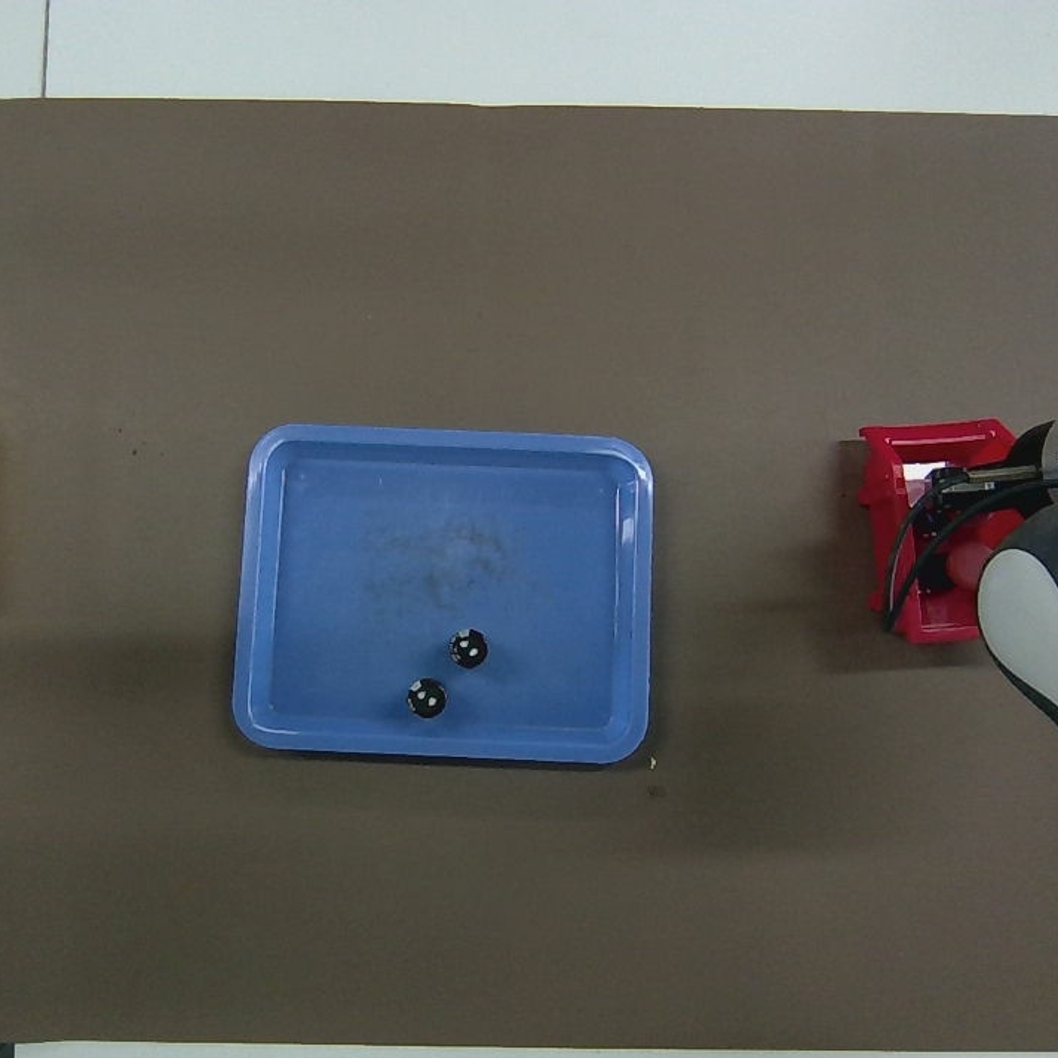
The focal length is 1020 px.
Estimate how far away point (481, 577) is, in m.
0.85
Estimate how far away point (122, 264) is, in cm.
88.6
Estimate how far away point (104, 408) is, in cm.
87.5
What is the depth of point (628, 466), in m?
0.84
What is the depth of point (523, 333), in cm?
88.1
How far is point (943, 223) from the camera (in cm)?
88.8
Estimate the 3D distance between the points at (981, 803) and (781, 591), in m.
0.23
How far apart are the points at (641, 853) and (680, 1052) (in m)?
0.16
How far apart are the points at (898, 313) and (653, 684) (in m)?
0.39
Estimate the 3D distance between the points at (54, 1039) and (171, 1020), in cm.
9.3
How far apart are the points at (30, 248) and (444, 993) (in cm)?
71.8
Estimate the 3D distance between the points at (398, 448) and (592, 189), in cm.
28.9
